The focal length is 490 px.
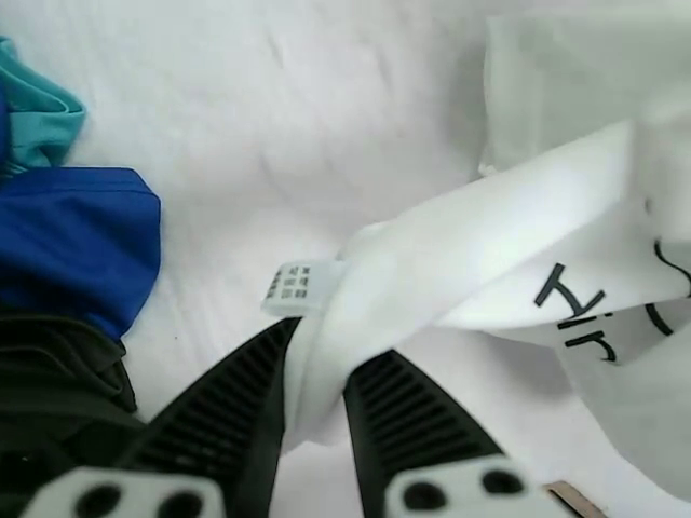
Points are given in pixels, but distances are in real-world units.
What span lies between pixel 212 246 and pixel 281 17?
94 mm

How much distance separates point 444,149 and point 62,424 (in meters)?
0.192

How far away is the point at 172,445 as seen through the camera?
0.085 meters

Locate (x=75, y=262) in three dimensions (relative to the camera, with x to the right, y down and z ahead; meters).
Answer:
(-0.097, 0.001, 0.176)

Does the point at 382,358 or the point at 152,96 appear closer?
the point at 382,358

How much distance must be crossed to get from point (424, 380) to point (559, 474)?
15.7 cm

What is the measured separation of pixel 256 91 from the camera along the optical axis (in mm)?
190

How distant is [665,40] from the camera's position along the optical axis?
6.76 inches

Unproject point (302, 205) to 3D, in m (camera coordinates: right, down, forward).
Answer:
(-0.017, -0.022, 0.199)

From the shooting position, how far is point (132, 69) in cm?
19.1

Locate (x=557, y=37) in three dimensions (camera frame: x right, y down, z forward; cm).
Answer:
(7.7, -8.1, 17.8)

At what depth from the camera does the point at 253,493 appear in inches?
3.38

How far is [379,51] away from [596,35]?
0.078 meters

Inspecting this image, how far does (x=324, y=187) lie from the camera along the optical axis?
0.197 meters

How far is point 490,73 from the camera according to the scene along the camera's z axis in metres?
0.183

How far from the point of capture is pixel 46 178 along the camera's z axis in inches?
7.10

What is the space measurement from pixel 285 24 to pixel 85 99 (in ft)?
0.280

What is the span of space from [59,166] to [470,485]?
0.184 m

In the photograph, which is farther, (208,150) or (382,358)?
(208,150)

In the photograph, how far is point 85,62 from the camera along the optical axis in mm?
191
